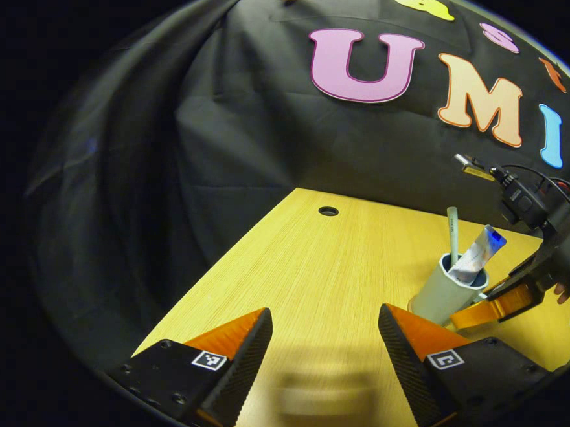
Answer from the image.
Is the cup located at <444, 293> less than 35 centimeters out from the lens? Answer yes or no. yes
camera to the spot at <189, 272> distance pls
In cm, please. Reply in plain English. About 82.2 centimeters.
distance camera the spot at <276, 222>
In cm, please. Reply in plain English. It's about 47.2 centimeters away.
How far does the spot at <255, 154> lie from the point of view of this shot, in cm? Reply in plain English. It's about 62.7 centimeters away.
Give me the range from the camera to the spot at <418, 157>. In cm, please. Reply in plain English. Roughly 48.1 centimeters.
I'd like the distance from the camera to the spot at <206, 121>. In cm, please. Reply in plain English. I'd estimate 57.9 centimeters.
